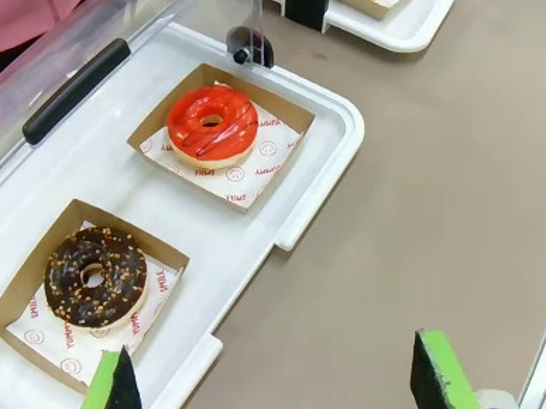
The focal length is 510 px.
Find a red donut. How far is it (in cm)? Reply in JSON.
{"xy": [212, 123], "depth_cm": 50.3}
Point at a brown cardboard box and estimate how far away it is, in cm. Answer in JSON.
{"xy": [30, 278], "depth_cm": 41.9}
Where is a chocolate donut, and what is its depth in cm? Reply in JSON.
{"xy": [96, 272], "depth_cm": 41.9}
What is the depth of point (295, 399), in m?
0.401
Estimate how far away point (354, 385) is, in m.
0.407
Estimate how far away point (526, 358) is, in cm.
41.8
